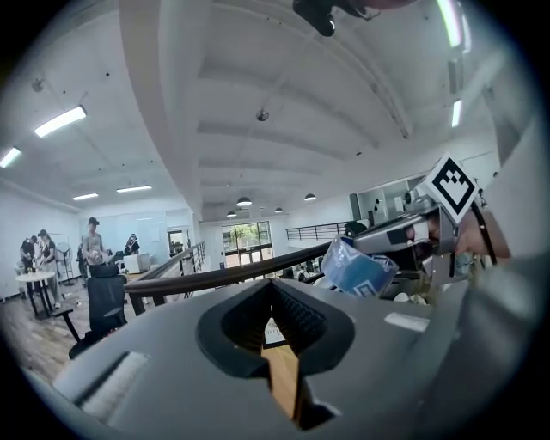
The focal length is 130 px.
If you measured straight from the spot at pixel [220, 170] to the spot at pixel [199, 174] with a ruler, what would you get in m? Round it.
About 0.9m, straight-line.

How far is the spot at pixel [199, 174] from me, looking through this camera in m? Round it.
I'd estimate 4.7m.

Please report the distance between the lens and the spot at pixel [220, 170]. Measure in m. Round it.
Roughly 4.8m from the viewpoint.

